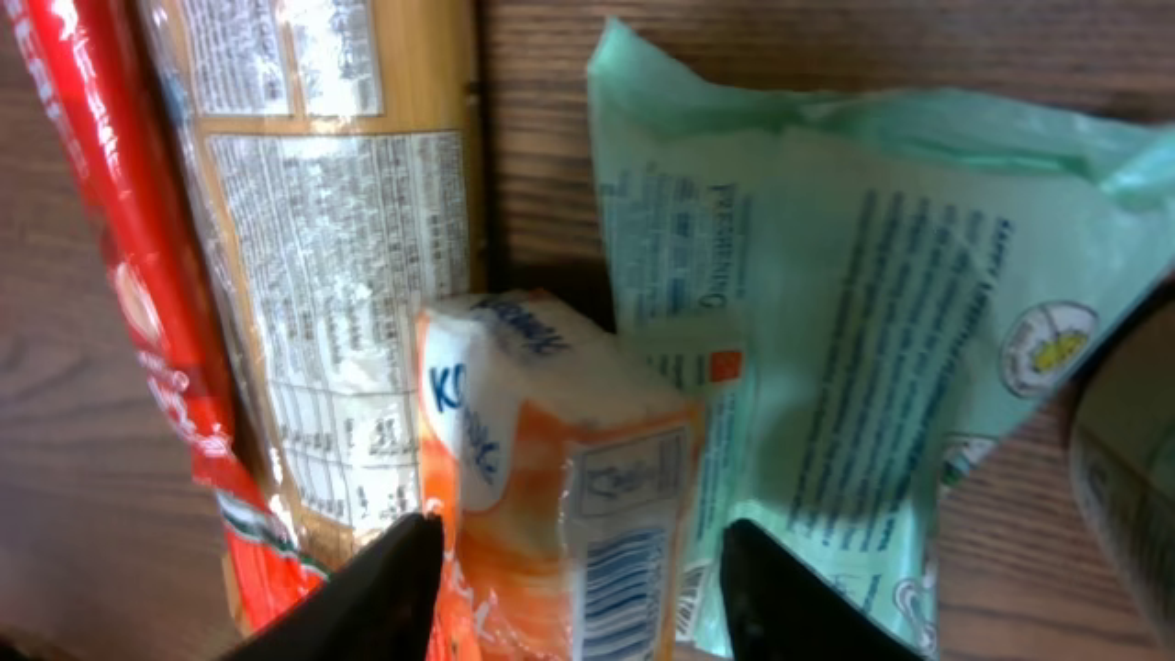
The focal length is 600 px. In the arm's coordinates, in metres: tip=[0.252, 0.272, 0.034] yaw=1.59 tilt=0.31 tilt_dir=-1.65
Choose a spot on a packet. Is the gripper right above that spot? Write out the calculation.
Packet: at (907, 241)
Spot straight below the gripper: (580, 546)
Gap right in the picture ≈ 0.040 m
Gap up in the picture ≈ 0.048 m
Picture right, in the arm's axes = (cos(yaw), sin(yaw)) = (cos(1.59), sin(1.59)) = (-0.019, 1.000)
Picture up, in the arm's axes = (-sin(yaw), cos(yaw)) = (-1.000, -0.019)
Move = gap right × picture right + gap up × picture up = 0.040 × (-0.019, 1.000) + 0.048 × (-1.000, -0.019) = (-0.049, 0.039) m
Target = tip + move = (0.252, 0.272) + (-0.049, 0.039) = (0.203, 0.311) m
Distance to move = √((-0.049)² + 0.039²) = 0.063 m
Lined up (within 0.02 m)? 0.063 ≥ 0.02, so no
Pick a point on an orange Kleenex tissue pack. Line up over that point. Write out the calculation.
Orange Kleenex tissue pack: at (560, 434)
Spot straight below the gripper: (580, 546)
Gap right in the picture ≈ -0.001 m
Gap up in the picture ≈ 0.026 m
Picture right, in the arm's axes = (cos(yaw), sin(yaw)) = (cos(1.59), sin(1.59)) = (-0.019, 1.000)
Picture up, in the arm's axes = (-sin(yaw), cos(yaw)) = (-1.000, -0.019)
Move = gap right × picture right + gap up × picture up = -0.001 × (-0.019, 1.000) + 0.026 × (-1.000, -0.019) = (-0.026, -0.001) m
Target = tip + move = (0.252, 0.272) + (-0.026, -0.001) = (0.226, 0.271) m
Distance to move = √((-0.026)² + (-0.001)²) = 0.026 m
Lined up to begin with (within 0.02 m)? 0.026 ≥ 0.02, so no
